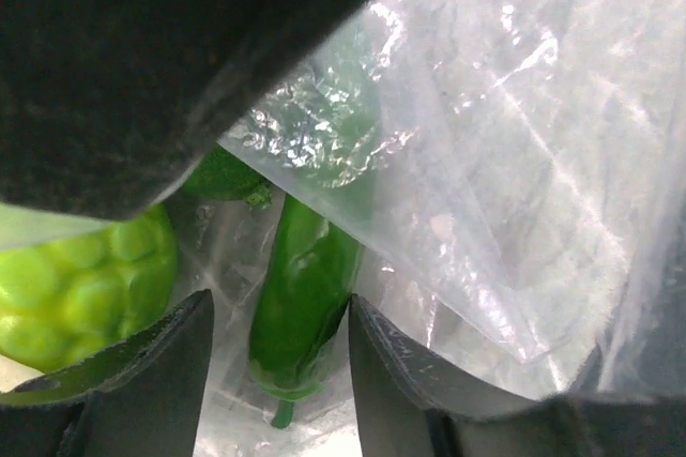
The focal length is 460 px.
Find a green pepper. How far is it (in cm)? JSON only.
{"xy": [315, 260], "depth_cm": 13.6}
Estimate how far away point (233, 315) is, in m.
0.166
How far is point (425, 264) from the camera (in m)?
0.168
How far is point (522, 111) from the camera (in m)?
0.167
